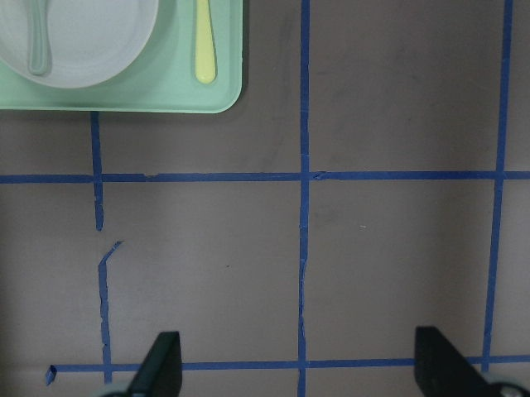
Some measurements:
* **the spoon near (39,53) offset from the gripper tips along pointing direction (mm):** 286
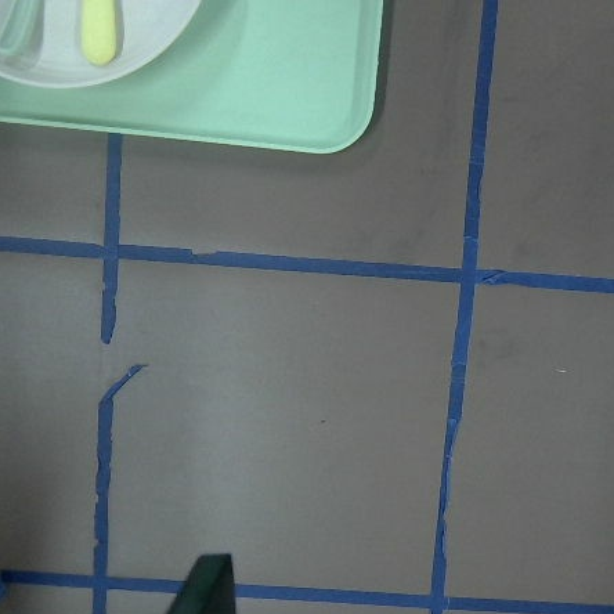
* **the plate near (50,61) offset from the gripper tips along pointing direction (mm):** 280
